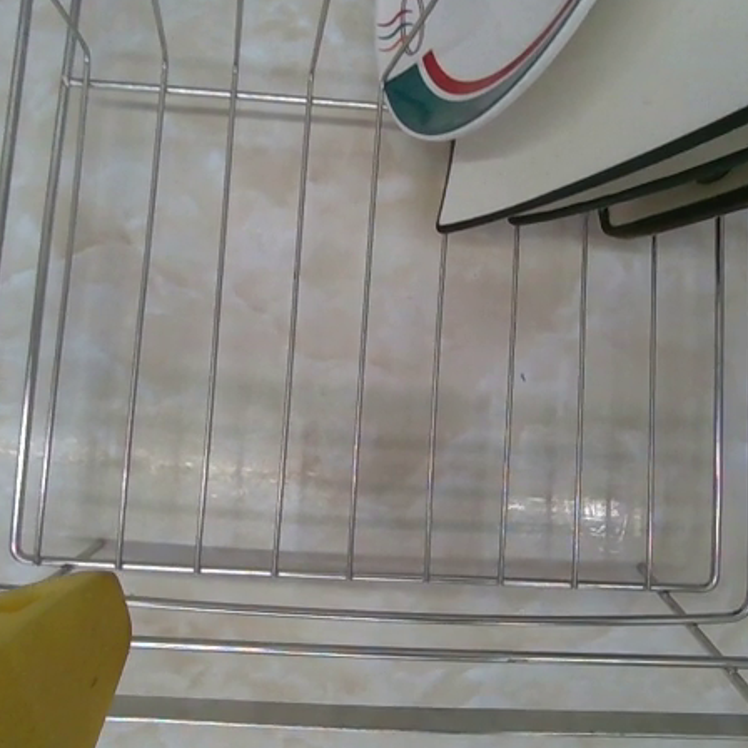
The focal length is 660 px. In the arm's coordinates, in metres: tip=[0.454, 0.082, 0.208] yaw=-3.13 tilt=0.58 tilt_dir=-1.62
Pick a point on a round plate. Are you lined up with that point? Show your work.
Round plate: at (480, 49)
Spot straight below the gripper: (429, 497)
Error right in the picture ≈ 0.016 m
Error up in the picture ≈ 0.155 m
Picture right, in the arm's axes = (cos(yaw), sin(yaw)) = (cos(-3.13), sin(-3.13)) = (-1.000, -0.012)
Picture up, in the arm's axes = (-sin(yaw), cos(yaw)) = (0.012, -1.000)
Move = error right * picture right + error up * picture up = 0.016 * (-1.000, -0.012) + 0.155 * (0.012, -1.000) = (-0.014, -0.155) m
New position = tip + move = (0.454, 0.082) + (-0.014, -0.155) = (0.440, -0.073) m
Length of the move = sqrt((-0.014)^2 + (-0.155)^2) = 0.156 m
Lined up (within 0.02 m)? 0.156 >= 0.02, so no
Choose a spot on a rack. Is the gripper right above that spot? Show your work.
Rack: at (413, 383)
Spot straight below the gripper: (429, 497)
Error right in the picture ≈ -0.007 m
Error up in the picture ≈ 0.050 m
Picture right, in the arm's axes = (cos(yaw), sin(yaw)) = (cos(-3.13), sin(-3.13)) = (-1.000, -0.012)
Picture up, in the arm's axes = (-sin(yaw), cos(yaw)) = (0.012, -1.000)
Move = error right * picture right + error up * picture up = -0.007 * (-1.000, -0.012) + 0.050 * (0.012, -1.000) = (0.008, -0.050) m
New position = tip + move = (0.454, 0.082) + (0.008, -0.050) = (0.462, 0.032) m
Length of the move = sqrt(0.008^2 + (-0.050)^2) = 0.051 m
Lined up (within 0.02 m)? 0.051 >= 0.02, so no
